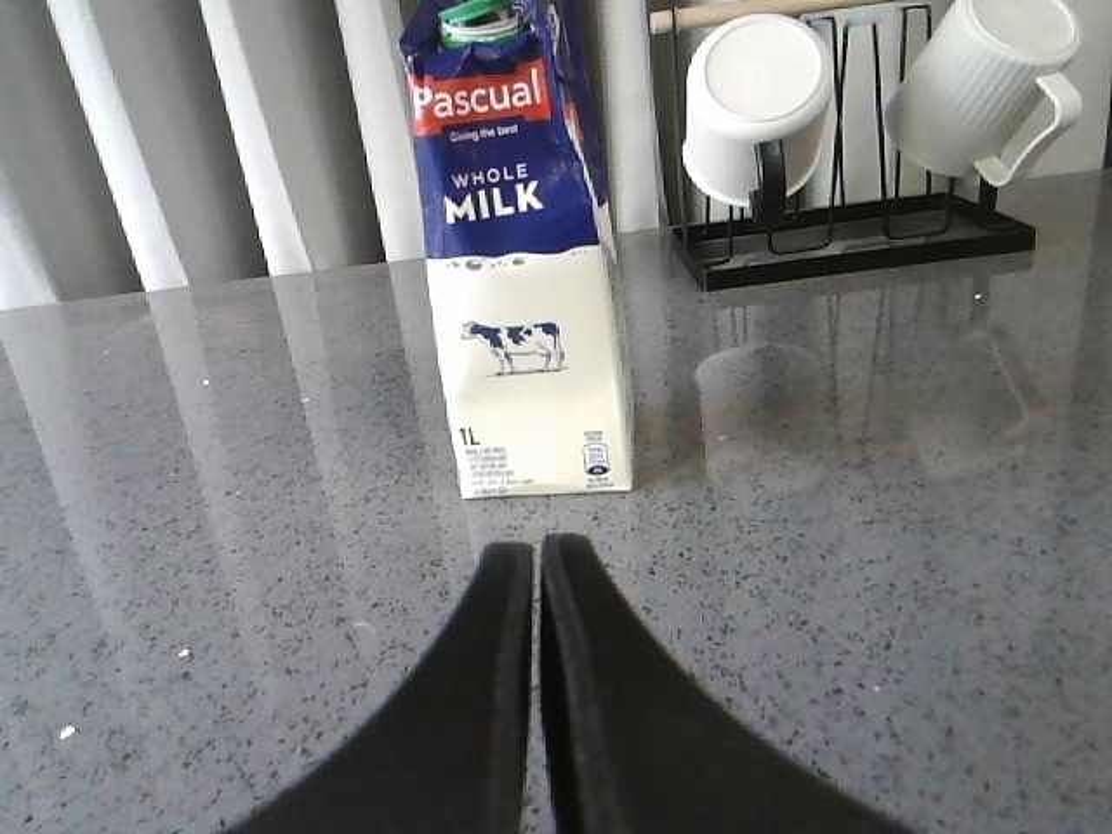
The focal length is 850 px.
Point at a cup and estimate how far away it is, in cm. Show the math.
Pixel: (998, 56)
Opposite edges: (897, 92), (1078, 92)
Apparent size = 1078 - 897 = 181 px
True size ≈ 10.9 cm
Distance = focal length × true size / apparent size = 850 × 10.9 / 181 = 51.2 cm
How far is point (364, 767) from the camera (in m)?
0.07
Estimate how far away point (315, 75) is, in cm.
73.0
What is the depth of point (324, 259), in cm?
77.6
